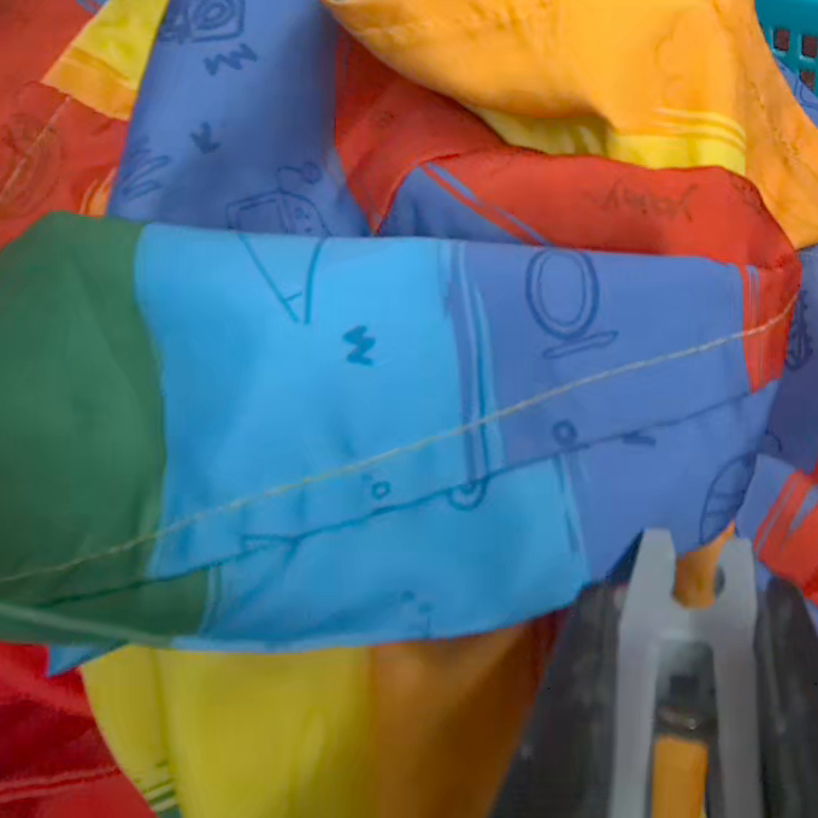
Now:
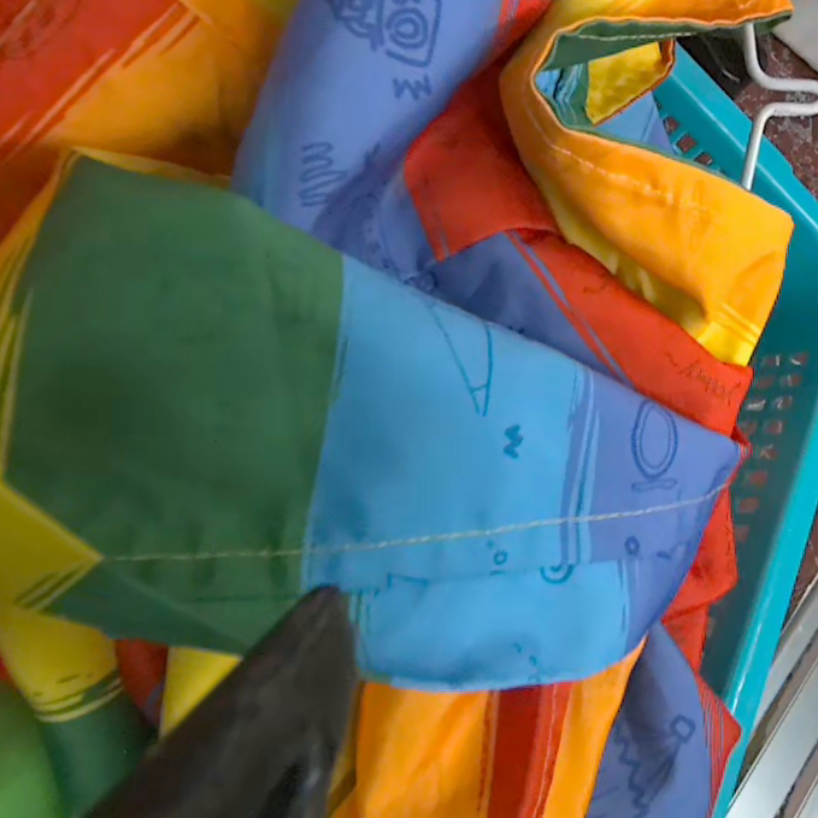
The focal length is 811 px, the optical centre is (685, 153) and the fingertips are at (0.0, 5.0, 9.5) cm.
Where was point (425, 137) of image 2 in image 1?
[353, 122]
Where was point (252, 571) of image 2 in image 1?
[111, 566]
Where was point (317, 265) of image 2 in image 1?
[114, 238]
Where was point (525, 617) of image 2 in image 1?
[426, 555]
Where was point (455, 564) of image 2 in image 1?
[324, 509]
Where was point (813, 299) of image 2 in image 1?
out of view
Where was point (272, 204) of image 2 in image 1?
[110, 212]
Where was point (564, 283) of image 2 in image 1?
[470, 179]
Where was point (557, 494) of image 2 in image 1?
[452, 398]
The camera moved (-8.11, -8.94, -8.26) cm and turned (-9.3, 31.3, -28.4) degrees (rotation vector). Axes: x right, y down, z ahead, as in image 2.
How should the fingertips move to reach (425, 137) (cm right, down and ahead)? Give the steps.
Match in image 1: (353, 122)
Lens distortion: small
With the camera's turn undone = (353, 122) rotated by (9.3, -31.3, 28.4) degrees = (-276, -465)
Disparity in x = -276 - 425 = -701 px
Pixels from centre = -276 - 685 = -961 px
Depth = (focal length * move right - pixels from centre * move ahead) / disparity = (811 * (-8.11) - (-961) * (-8.26)) / (-701) = (-6577.21 - 7937.86) / (-701) = -14515.07 / (-701) = 20.7 cm
Right of the camera = (x - centre x) * depth / focal length = (425 - 685) * 20.7 / 811 = -6.6 cm
Down from the camera = (y - centre y) * depth / focal length = (137 - 153) * 20.7 / 811 = -0.4 cm
Offset = (right, down, depth) - fingertips = (-6.6, -0.4, 20.7) - (0.0, 5.0, 9.5) = (-6.6, -5.4, 11.2) cm
Between the fingers? no
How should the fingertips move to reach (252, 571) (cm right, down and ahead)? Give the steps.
Match in image 1: (111, 566)
Lens distortion: small
With the camera's turn undone = (111, 566) rotated by (9.3, -31.3, 28.4) degrees = (-1413, -54)
Disparity in x = -1413 - 252 = -1665 px
Pixels from centre = -1413 - 685 = -2098 px
Depth = (focal length * move right - pixels from centre * move ahead) / disparity = (811 * (-8.11) - (-2098) * (-8.26)) / (-1665) = (-6577.21 - 17329.48) / (-1665) = -23906.69 / (-1665) = 14.4 cm
Right of the camera ≈ -7.7 cm
Down from the camera ≈ 7.0 cm
Offset = (right, down, depth) - fingertips = (-7.7, 7.0, 14.4) - (0.0, 5.0, 9.5) = (-7.7, 2.0, 4.9) cm
Between the fingers? no
